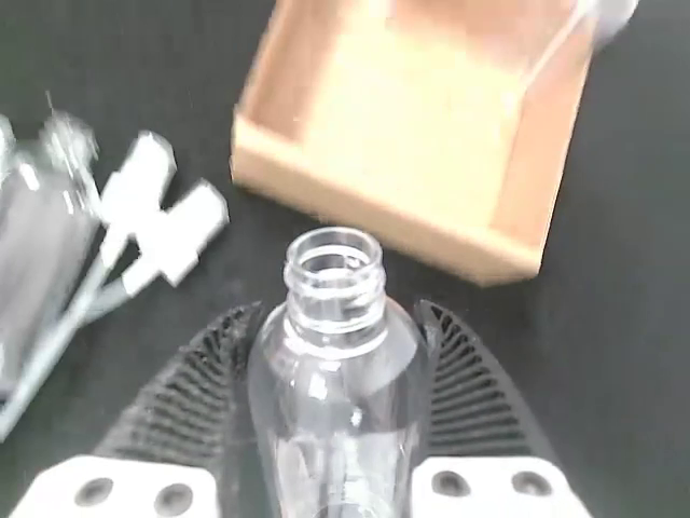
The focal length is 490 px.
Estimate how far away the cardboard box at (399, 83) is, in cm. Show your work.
True size ≈ 15.8 cm
Edge pixels: (265, 34), (568, 146)
Size in pixels = √((568 − 265)² + (146 − 34)²) = 323 px
Depth = focal length × true size / size in pixels = 490 × 15.8 / 323 = 24.0 cm
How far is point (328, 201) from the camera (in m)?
0.238
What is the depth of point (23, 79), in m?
0.241
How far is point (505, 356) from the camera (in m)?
0.273
